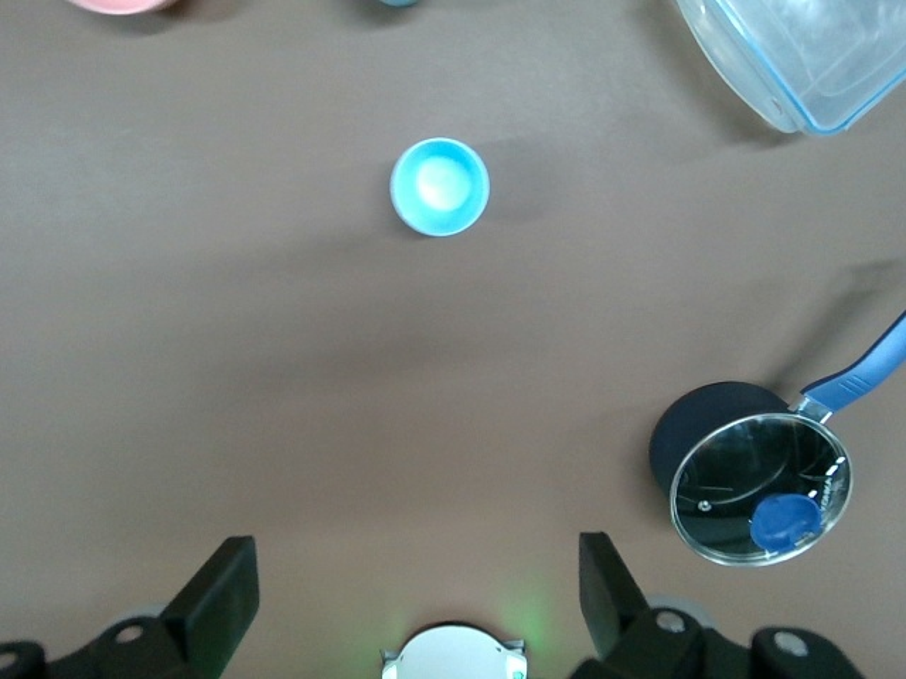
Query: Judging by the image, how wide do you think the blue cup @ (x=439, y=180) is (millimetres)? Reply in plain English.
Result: The width across the blue cup @ (x=439, y=180) works out to 85 mm.
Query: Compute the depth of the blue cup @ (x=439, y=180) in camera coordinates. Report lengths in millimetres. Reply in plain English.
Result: From the viewpoint of this photo, the blue cup @ (x=439, y=180) is 493 mm away.
